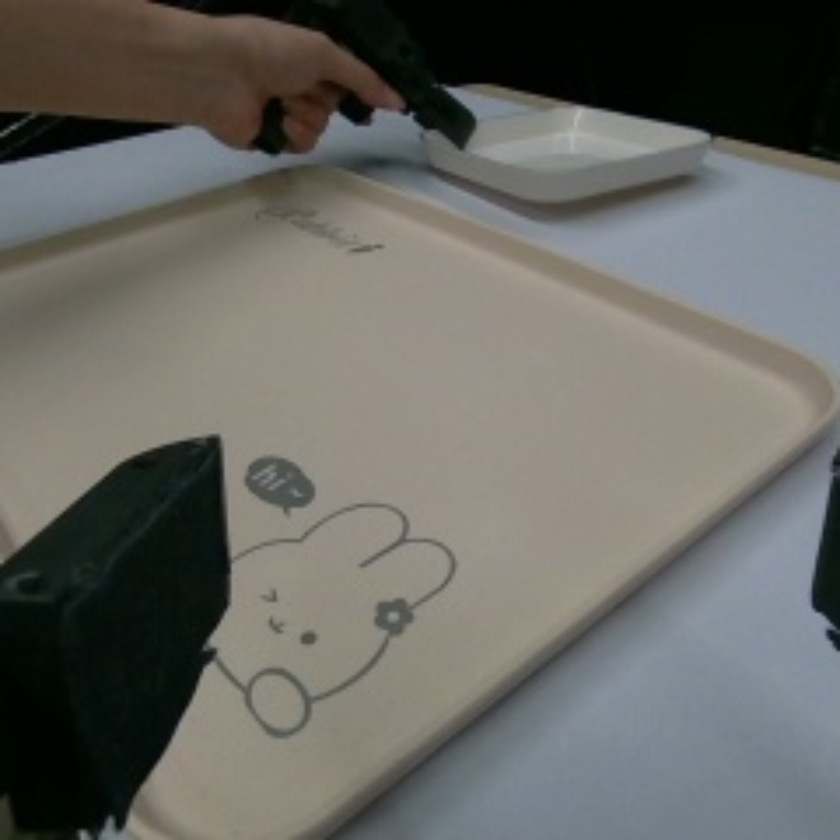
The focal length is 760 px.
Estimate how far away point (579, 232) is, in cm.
42.5
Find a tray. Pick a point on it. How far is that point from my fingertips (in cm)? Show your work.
Where the fingertips would meet: at (506, 463), depth ≈ 11.2 cm
Tray: at (593, 141), depth ≈ 55.2 cm
Ahead = object depth − fingertip depth = 55.2 − 11.2 = 44.0 cm
Right of the fingertips ≈ 9.8 cm
Down from the fingertips ≈ -20.8 cm
Distance = √(ahead² + right² + down²) = √(44.0² + 9.8² + (-20.8)²) = 49.6 cm
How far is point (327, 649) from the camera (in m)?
0.20
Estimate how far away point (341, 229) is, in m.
0.43
